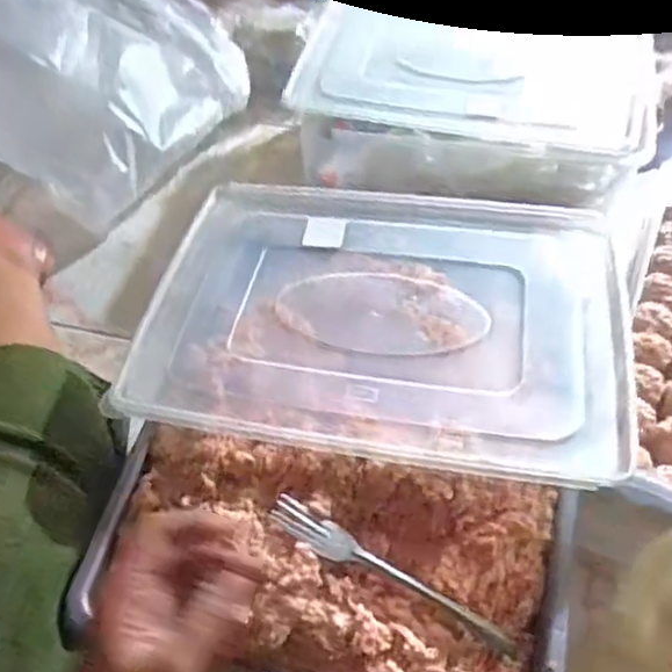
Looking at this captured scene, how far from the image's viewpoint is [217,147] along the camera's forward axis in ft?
3.00

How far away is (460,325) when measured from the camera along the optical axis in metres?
0.55

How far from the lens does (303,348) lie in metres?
0.54

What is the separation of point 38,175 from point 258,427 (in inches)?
21.08

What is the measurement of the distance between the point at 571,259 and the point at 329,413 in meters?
0.25

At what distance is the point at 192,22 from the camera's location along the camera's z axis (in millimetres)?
901

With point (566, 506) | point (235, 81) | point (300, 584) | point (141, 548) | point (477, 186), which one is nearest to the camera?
point (141, 548)

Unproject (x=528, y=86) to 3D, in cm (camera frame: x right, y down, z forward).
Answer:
(21.1, -27.4, 84.0)

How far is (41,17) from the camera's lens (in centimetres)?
83.4

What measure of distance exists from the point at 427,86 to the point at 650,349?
396mm

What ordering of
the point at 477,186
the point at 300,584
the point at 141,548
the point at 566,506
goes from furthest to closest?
1. the point at 477,186
2. the point at 566,506
3. the point at 300,584
4. the point at 141,548

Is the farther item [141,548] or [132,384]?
[132,384]

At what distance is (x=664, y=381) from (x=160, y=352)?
1.281 feet

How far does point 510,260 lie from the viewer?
602 millimetres

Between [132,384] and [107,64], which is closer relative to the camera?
[132,384]

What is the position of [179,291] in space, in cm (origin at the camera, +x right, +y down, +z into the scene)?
(-12.9, -3.6, 57.0)

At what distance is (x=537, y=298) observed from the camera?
56.7 centimetres

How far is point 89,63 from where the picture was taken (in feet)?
2.65

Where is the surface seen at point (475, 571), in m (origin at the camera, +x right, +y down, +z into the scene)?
(0.091, 0.154, 0.455)

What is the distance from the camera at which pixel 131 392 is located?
1.601 ft

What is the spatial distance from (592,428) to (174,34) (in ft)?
2.31

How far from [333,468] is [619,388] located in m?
0.20
